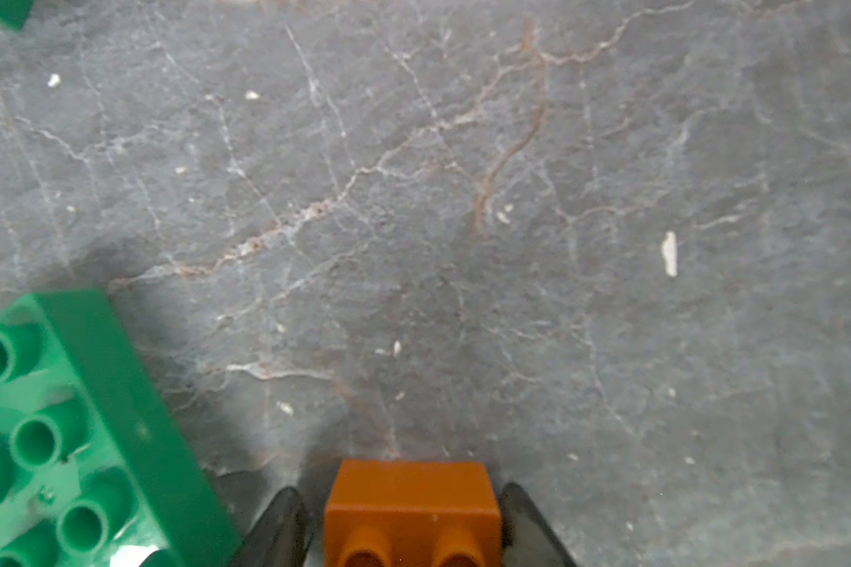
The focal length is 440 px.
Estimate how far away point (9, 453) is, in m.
0.083
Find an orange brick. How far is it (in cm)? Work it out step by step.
Position in the image: (409, 515)
Opposite edges: (325, 555), (500, 555)
Size in pixels = 500 - 325 = 175 px
Physical size ≈ 3.1 cm
Depth = focal length × physical size / size in pixels = 440 × 3.1 / 175 = 7.8 cm
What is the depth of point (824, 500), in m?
0.095
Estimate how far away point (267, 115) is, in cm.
10.1
